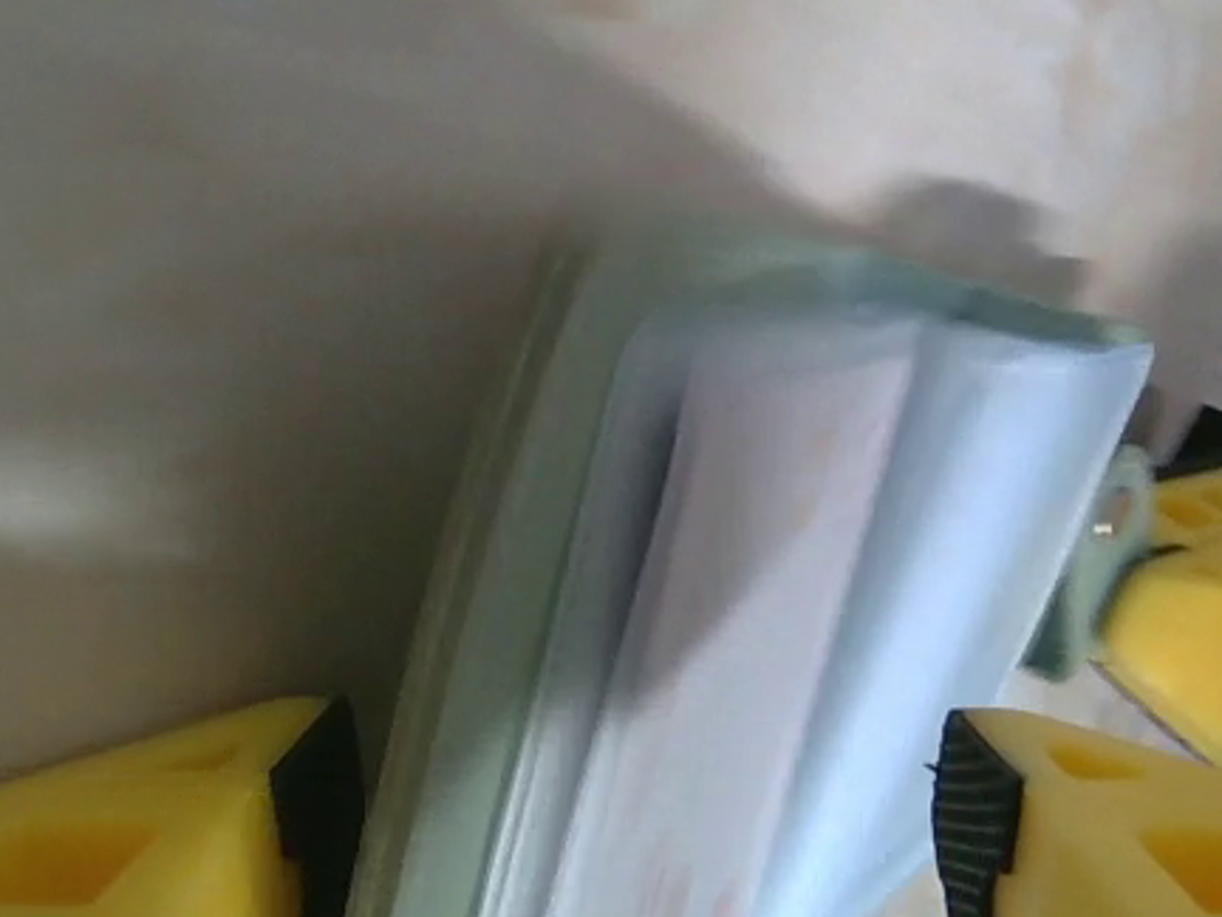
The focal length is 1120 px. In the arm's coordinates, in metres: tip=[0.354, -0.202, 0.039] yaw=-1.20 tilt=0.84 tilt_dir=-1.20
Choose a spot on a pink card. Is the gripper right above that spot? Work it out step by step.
Pink card: at (745, 595)
Spot straight below the gripper: (608, 729)
Gap right in the picture ~ 0.019 m
Gap up in the picture ~ 0.004 m
Picture right, in the arm's axes = (cos(yaw), sin(yaw)) = (cos(-1.20), sin(-1.20)) = (0.362, -0.932)
Picture up, in the arm's axes = (-sin(yaw), cos(yaw)) = (0.932, 0.362)
Move = gap right * picture right + gap up * picture up = 0.019 * (0.362, -0.932) + 0.004 * (0.932, 0.362) = (0.011, -0.016) m
New position = tip + move = (0.354, -0.202) + (0.011, -0.016) = (0.365, -0.218) m
Distance to move = sqrt(0.011**2 + (-0.016)**2) = 0.019 m
Lined up (within 0.02 m)? 0.019 < 0.02, so yes
